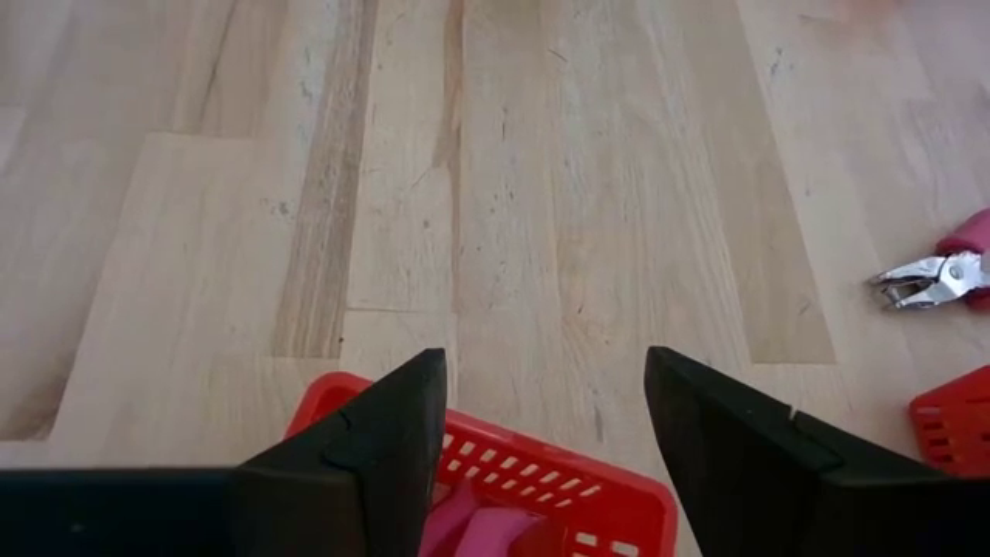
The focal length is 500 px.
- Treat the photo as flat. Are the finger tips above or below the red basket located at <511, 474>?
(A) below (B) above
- (B)
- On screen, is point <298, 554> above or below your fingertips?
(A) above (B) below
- (B)
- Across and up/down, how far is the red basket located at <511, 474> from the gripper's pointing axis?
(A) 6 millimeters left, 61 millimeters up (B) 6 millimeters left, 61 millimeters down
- (B)
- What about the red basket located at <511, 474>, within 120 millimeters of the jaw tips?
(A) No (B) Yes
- (B)
